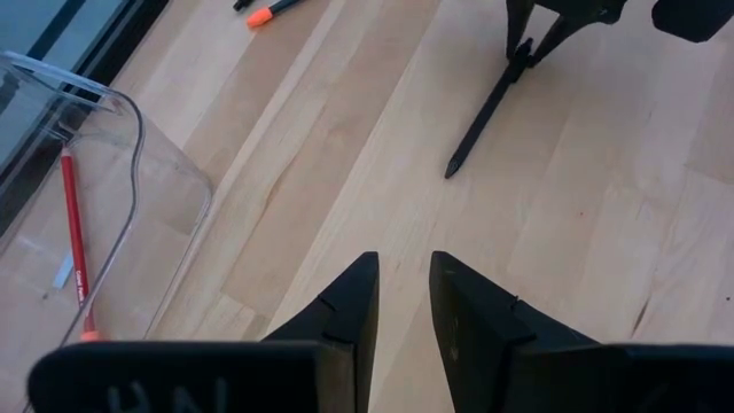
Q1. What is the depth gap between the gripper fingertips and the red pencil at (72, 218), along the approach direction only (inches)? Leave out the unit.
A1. 7

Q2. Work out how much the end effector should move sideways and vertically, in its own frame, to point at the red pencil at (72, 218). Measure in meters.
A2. left 0.26 / down 0.05

